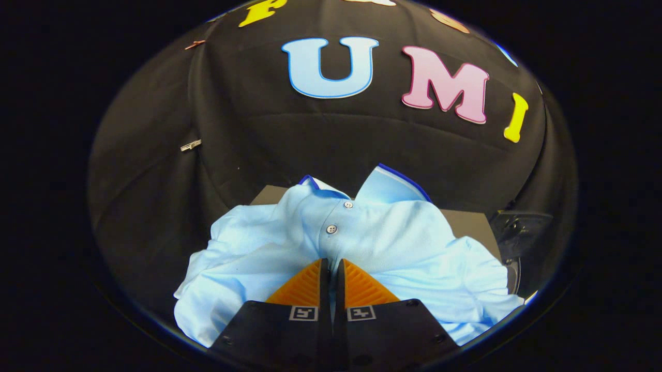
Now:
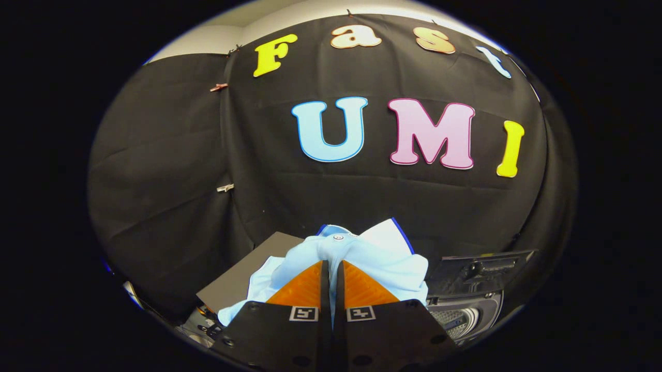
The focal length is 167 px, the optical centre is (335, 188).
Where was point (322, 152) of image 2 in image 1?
[319, 87]
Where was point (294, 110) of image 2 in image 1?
[285, 47]
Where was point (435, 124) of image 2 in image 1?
[452, 75]
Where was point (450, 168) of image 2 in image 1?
[464, 119]
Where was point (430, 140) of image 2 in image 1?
[446, 89]
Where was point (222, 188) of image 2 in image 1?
[186, 146]
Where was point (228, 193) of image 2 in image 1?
[194, 151]
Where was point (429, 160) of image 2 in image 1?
[444, 107]
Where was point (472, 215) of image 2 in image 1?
[476, 173]
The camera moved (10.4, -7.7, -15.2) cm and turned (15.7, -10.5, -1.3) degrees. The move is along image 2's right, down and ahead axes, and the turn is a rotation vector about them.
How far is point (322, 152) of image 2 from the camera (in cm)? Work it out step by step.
In image 1: (319, 87)
Lens distortion: too large to triangulate
Depth ≈ 73.3 cm
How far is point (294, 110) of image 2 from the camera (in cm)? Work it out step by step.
In image 1: (285, 47)
Lens distortion: too large to triangulate
Depth ≈ 68.7 cm
